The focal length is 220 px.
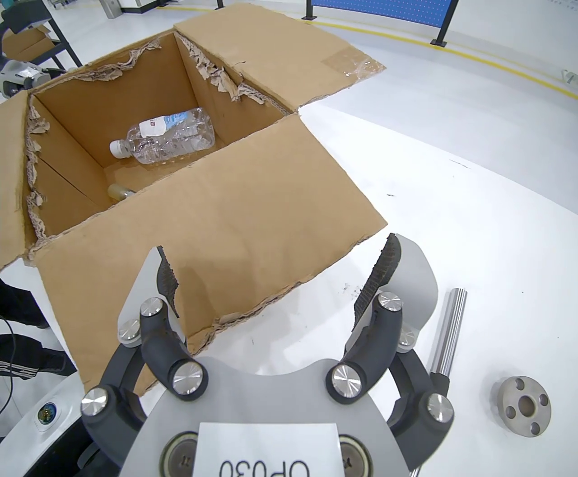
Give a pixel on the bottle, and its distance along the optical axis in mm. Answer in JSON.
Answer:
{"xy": [166, 135], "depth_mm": 353}

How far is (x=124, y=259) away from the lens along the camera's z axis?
157mm

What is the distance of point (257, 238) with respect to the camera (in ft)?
0.53

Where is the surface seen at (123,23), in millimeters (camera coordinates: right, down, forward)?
(-2049, -2954, 2752)

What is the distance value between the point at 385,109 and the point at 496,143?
0.70 metres

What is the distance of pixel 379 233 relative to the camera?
302 mm

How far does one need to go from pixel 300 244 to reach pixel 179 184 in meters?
0.10

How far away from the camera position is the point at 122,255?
15.8 cm

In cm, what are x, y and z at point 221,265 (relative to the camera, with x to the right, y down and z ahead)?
(-3.8, 2.0, 15.6)

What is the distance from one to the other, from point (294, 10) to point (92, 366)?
11.549 feet

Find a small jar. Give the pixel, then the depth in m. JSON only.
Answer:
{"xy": [118, 191], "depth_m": 0.364}

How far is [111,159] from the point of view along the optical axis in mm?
393

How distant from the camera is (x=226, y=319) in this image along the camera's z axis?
149 millimetres

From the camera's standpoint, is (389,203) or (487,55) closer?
(389,203)

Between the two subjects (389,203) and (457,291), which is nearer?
(457,291)

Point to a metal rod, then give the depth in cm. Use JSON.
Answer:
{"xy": [448, 332], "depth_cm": 23.5}

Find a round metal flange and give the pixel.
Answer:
(525, 406)

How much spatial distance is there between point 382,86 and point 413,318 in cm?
201.7

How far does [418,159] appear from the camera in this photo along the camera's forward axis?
1.174 ft

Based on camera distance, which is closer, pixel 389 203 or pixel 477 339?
pixel 477 339

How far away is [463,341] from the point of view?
0.762ft
